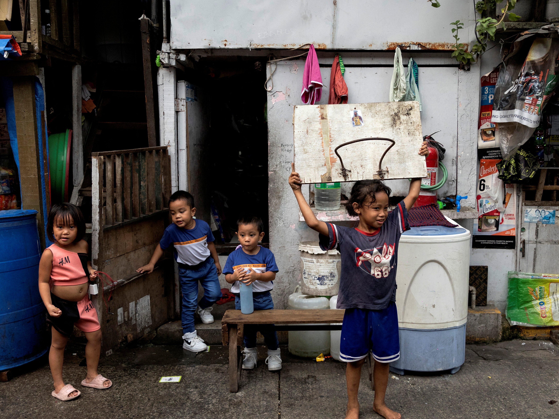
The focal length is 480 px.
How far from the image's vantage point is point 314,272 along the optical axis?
181 inches

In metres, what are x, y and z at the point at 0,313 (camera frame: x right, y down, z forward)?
(-2.28, 0.86, 4.04)

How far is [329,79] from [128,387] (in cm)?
344

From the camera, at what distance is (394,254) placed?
3199 millimetres

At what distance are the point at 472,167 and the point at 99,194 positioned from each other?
144 inches

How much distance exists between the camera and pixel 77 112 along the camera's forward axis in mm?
5843

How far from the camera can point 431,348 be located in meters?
3.97

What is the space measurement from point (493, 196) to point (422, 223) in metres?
1.38

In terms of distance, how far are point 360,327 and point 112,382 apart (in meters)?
2.21

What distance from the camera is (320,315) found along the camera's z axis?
12.7 feet

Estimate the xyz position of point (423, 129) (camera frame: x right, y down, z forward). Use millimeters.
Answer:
(1524, -844, 4980)

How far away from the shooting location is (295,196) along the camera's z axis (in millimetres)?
3559

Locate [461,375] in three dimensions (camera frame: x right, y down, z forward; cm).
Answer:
(160, 145, 407)

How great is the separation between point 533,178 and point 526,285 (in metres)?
1.17

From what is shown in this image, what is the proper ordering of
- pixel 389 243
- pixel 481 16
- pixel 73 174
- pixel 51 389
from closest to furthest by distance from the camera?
pixel 389 243, pixel 51 389, pixel 481 16, pixel 73 174

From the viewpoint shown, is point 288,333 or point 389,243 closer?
point 389,243

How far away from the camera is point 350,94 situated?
16.1 ft

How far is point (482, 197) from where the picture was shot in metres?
5.07

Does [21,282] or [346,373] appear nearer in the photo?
[346,373]

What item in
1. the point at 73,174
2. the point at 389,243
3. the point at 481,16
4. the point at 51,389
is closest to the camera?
the point at 389,243

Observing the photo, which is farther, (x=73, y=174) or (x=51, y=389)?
(x=73, y=174)

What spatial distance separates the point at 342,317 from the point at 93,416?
1.99m

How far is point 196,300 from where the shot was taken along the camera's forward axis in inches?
190
